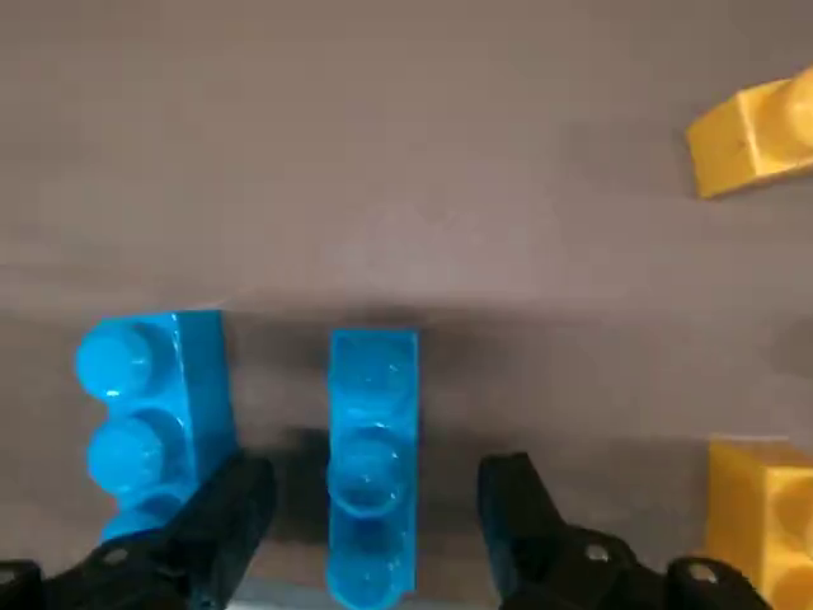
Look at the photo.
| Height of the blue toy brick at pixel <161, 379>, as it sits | 5.4 cm. |
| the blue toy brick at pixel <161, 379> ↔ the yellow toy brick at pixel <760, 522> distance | 21.9 cm. |
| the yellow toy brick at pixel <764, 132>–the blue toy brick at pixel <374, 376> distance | 15.5 cm. |
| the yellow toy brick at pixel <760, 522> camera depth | 17.6 cm. |
